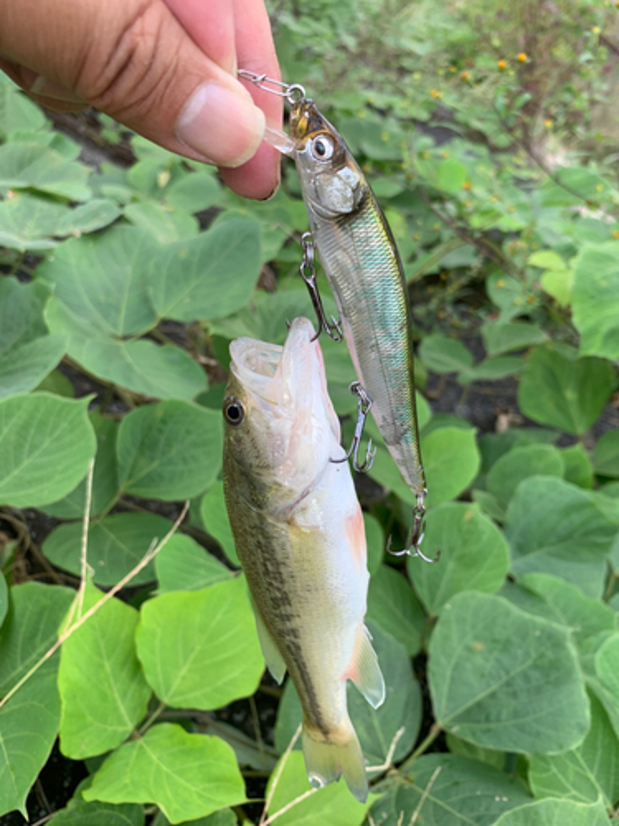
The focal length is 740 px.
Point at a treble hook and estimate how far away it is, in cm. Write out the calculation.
Location: (314, 291)
Edge pixels: (302, 235), (334, 341)
Span in pixels = sqrt((334 - 302)^2 + (341 - 235)^2) = 111 px
Actual span ≈ 2.9 cm
Distance = focal length * actual span / span in pixels = 740 * 2.9 / 111 = 19.3 cm
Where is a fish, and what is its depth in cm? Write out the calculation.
Location: (302, 541)
Edge pixels: (263, 342), (359, 798)
Span in pixels = sqrt((359 - 263)^2 + (798 - 342)^2) = 466 px
Actual span ≈ 12.7 cm
Distance = focal length * actual span / span in pixels = 740 * 12.7 / 466 = 20.2 cm
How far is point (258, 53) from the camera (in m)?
0.235
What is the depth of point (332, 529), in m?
0.201
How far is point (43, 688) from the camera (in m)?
0.246
